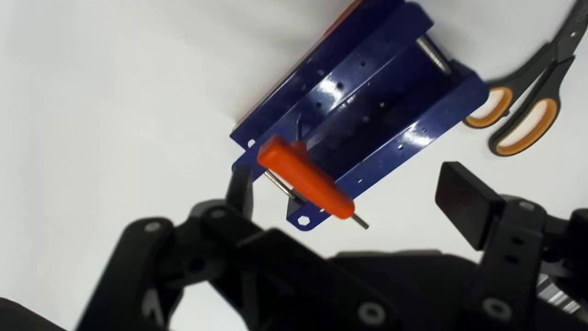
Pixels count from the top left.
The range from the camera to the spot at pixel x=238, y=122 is 38.4 cm.
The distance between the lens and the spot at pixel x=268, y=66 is 35.6 cm.
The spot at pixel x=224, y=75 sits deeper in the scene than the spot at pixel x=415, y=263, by 27.8 cm.
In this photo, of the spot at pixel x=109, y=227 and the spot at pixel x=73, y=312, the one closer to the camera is the spot at pixel x=109, y=227.
